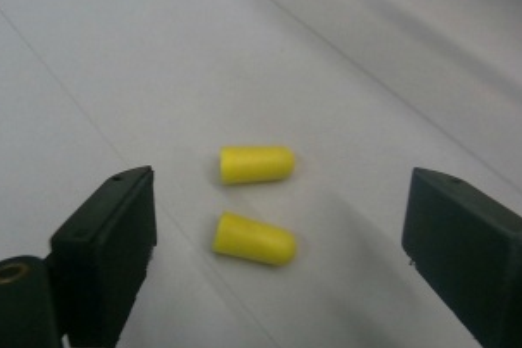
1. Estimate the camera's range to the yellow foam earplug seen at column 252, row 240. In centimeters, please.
Roughly 11.0 centimeters.
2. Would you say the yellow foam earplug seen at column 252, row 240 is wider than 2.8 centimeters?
No.
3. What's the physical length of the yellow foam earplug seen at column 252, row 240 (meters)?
Roughly 0.023 meters.
